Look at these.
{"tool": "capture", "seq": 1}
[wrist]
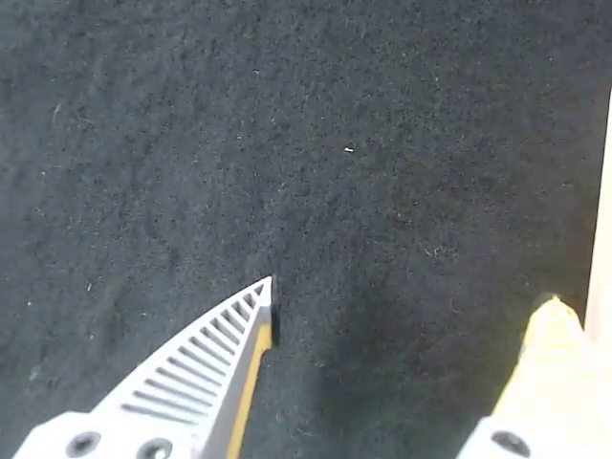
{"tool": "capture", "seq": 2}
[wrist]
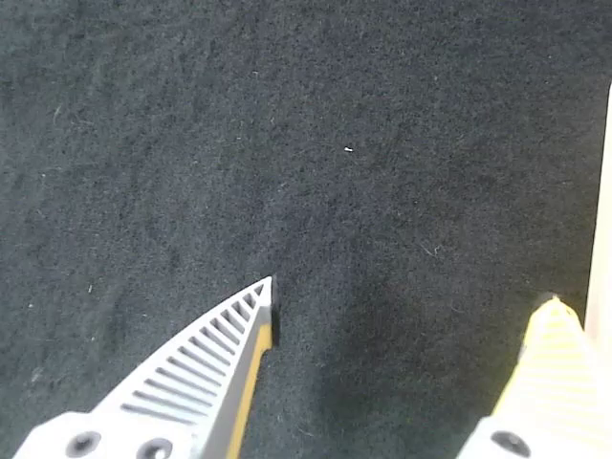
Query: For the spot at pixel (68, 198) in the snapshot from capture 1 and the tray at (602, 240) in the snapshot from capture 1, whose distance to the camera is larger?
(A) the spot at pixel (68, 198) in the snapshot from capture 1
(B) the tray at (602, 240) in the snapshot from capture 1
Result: (A) the spot at pixel (68, 198) in the snapshot from capture 1
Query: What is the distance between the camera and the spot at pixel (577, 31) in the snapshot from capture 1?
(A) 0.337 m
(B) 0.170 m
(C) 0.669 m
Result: (B) 0.170 m
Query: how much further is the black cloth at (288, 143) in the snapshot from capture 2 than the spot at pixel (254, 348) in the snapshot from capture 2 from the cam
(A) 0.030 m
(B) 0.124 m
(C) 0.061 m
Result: (C) 0.061 m
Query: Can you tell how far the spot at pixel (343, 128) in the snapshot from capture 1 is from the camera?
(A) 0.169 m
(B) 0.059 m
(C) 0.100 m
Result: (A) 0.169 m
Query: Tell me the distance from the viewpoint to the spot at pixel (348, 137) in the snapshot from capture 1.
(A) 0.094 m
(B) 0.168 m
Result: (B) 0.168 m
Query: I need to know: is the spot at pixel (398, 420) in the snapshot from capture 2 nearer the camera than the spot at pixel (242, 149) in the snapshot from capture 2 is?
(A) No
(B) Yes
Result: (B) Yes
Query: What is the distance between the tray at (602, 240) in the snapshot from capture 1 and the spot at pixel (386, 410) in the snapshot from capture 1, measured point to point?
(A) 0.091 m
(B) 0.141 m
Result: (A) 0.091 m
